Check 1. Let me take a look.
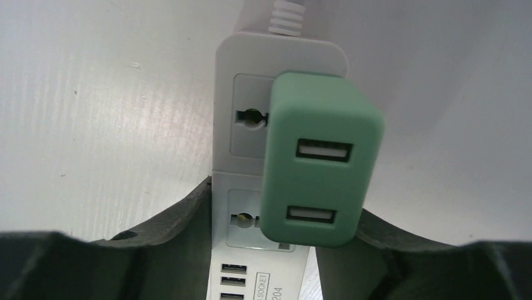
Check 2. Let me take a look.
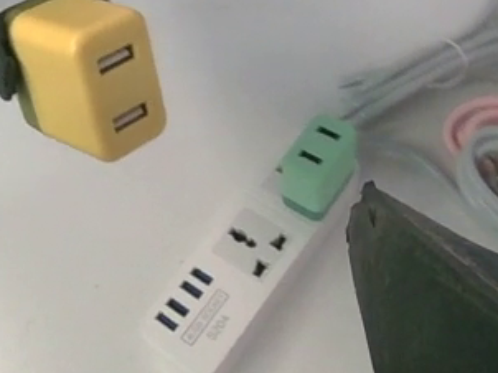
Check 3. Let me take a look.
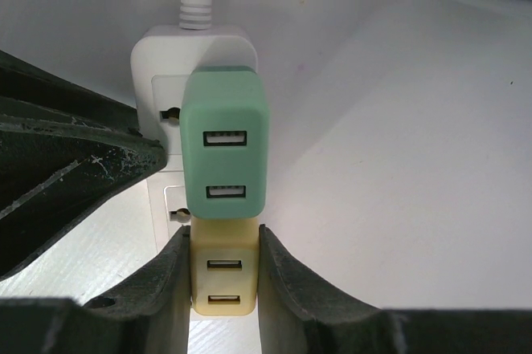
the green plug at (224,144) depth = 10 cm.
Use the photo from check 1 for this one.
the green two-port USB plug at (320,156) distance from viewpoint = 7 cm.
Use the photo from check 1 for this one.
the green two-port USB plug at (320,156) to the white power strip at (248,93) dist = 4 cm.
